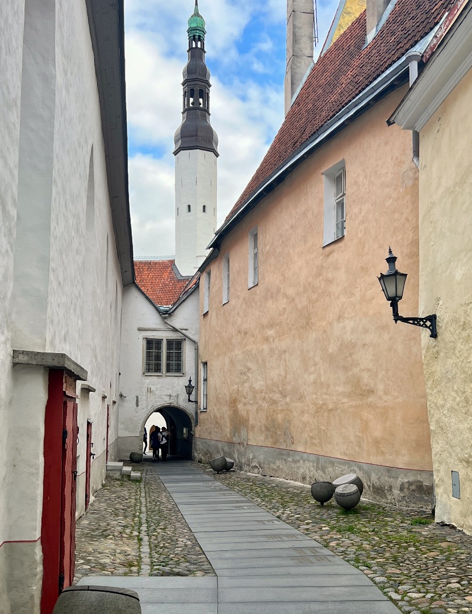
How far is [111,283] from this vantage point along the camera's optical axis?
59.0 feet

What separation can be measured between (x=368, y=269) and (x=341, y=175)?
2.71m

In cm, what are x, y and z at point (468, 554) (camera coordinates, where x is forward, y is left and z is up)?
(670, -228, -242)

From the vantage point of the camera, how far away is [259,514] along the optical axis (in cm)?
1037

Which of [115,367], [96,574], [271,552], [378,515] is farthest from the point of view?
[115,367]

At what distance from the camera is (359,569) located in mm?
6426

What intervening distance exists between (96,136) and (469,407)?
663cm

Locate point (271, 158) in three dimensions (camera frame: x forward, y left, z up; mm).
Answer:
(18438, -950, 3990)

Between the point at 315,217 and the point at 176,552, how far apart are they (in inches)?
328

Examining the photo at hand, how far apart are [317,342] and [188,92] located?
39653mm

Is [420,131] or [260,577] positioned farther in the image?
[420,131]

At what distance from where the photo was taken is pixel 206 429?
2411 centimetres

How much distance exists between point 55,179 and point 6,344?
1.72 meters

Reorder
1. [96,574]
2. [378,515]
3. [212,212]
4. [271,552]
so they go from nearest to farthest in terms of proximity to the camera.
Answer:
[96,574], [271,552], [378,515], [212,212]

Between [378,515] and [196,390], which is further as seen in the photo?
[196,390]

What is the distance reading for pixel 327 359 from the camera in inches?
513

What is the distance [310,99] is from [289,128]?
1155 millimetres

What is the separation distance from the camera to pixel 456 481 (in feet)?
26.0

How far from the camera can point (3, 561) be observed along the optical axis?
449 cm

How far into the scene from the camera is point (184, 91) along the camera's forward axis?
163ft

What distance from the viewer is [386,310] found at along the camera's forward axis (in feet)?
35.9

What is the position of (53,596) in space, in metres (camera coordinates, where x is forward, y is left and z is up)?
(4.79, 1.28, -2.03)
